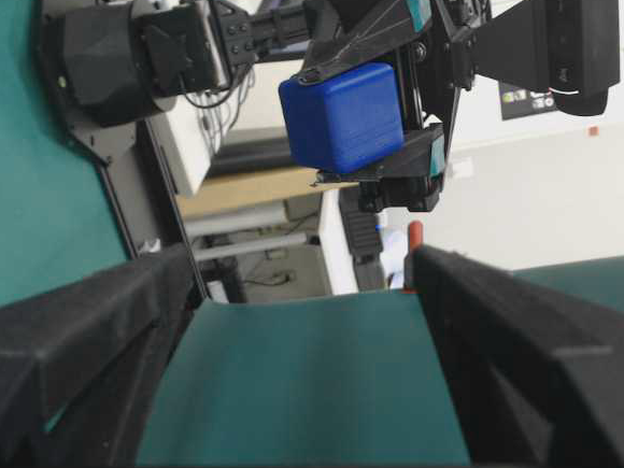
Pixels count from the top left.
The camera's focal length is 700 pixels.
<question>I'd like the distance from the camera to pixel (315,284). Measure in m. No need to be exact. Digits only.</question>
<answer>2.6</answer>
<question>How far from the camera would you say pixel (236,42) is, in m? No need to be exact. Digits only.</question>
<answer>0.7</answer>
<question>How far is pixel (599,203) away from pixel (236,42), in m? No need to be exact. Digits only.</question>
<answer>2.2</answer>
<question>What's the length of the vector from pixel (358,261) to pixel (315,284), in m? No need to be exact. Digits only.</question>
<answer>0.3</answer>
<question>Tell me if pixel (358,261) is nearer to the camera than 1.2 metres. (Y/N)</question>
<answer>N</answer>
